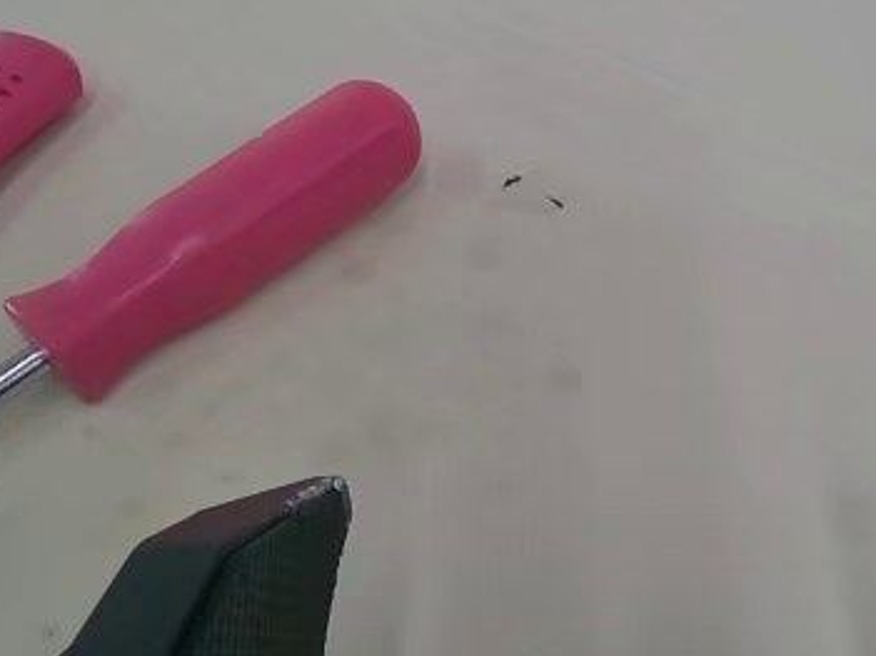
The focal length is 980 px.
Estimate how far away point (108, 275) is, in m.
0.173
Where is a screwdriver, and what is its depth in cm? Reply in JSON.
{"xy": [295, 185], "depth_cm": 19.0}
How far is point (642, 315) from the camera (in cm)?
18.8
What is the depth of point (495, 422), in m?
0.171
